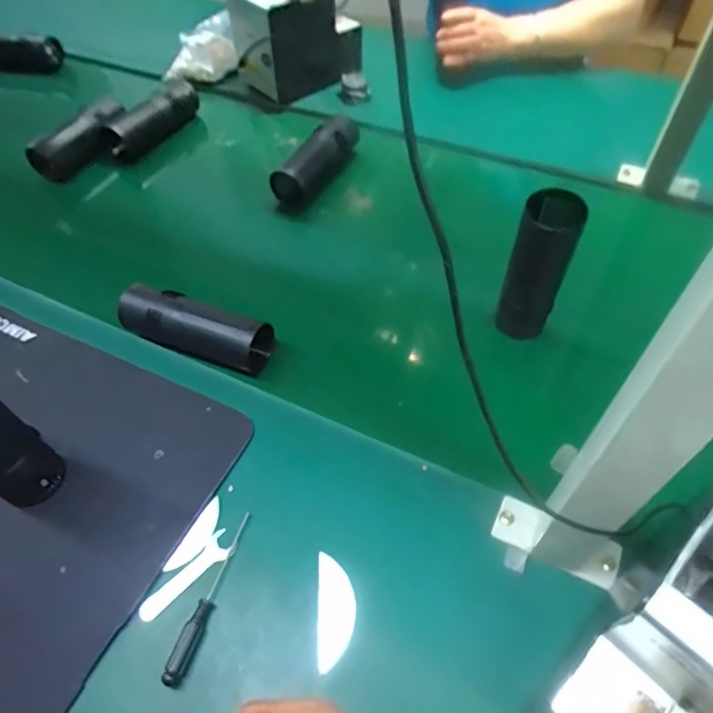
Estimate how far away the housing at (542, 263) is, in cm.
53.5
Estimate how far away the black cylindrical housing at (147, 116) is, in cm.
105.5
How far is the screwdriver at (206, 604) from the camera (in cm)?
41.8
